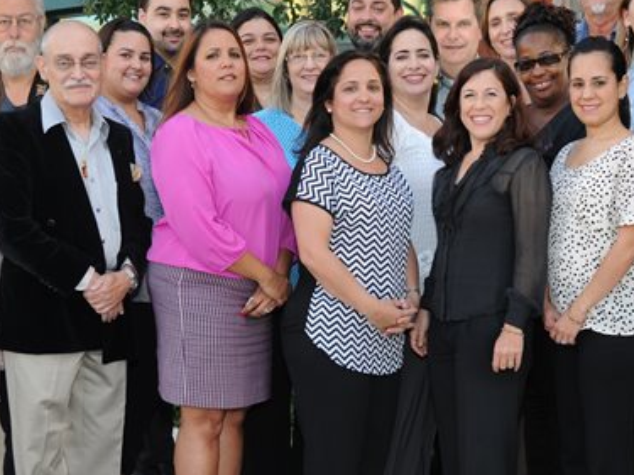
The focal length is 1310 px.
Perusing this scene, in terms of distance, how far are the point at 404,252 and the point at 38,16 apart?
258 centimetres

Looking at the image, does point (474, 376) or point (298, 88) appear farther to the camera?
point (298, 88)

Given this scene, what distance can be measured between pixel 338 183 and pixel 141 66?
4.42ft

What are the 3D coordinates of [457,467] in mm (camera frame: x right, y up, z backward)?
(514, -842, -4762)

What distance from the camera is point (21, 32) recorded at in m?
6.36

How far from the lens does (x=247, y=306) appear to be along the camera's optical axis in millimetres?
4708

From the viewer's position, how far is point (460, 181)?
4.68 meters

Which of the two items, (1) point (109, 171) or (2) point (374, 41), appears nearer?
(1) point (109, 171)

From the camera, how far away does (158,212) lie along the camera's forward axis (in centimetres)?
520

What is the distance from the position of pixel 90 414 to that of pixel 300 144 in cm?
130

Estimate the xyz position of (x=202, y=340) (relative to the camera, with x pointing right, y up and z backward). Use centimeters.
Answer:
(-41, -37, -468)

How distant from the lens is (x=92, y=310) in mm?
4718

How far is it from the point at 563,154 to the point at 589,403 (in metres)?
0.89

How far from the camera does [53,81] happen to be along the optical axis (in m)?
4.74

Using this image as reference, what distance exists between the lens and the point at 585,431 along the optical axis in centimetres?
456

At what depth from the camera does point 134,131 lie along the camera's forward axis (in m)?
5.50

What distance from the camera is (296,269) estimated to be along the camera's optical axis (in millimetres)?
5186

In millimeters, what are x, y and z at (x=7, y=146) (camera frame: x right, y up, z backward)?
(-1067, 314, -4569)

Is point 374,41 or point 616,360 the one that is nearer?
point 616,360

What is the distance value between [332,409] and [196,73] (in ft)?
4.27

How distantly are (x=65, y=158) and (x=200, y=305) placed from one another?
71 cm
